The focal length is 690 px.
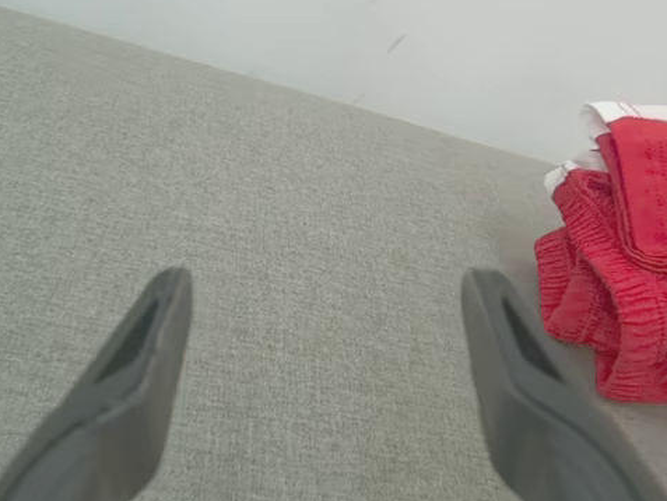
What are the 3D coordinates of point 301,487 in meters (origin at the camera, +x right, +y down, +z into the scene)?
(-0.010, 0.069, 0.199)

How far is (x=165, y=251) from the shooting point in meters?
0.248

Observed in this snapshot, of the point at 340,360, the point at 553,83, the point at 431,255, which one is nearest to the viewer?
the point at 340,360

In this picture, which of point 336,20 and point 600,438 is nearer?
point 600,438

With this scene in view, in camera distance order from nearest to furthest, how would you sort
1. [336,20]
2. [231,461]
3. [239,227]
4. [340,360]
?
1. [231,461]
2. [340,360]
3. [239,227]
4. [336,20]

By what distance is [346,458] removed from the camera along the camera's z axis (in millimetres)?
211

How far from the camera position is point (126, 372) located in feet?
0.278

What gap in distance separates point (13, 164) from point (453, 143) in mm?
276

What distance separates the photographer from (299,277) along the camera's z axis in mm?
264

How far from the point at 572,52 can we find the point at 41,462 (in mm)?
624

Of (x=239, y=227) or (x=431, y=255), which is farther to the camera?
(x=431, y=255)

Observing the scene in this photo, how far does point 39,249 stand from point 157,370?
0.163m

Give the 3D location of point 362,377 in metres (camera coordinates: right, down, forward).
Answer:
(0.010, 0.044, 0.237)

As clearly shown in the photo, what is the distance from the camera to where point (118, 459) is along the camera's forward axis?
78 millimetres

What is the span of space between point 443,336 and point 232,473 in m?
0.106

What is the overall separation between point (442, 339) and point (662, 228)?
0.312 ft

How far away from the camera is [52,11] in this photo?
0.529 m

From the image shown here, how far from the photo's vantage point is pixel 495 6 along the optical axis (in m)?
0.573

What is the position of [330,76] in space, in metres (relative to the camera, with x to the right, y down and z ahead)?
(-0.004, -0.154, 0.593)

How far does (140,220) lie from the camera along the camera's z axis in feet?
0.843

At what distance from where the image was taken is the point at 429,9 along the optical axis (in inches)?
22.33

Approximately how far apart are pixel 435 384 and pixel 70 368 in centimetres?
12.5

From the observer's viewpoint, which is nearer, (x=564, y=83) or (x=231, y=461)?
(x=231, y=461)
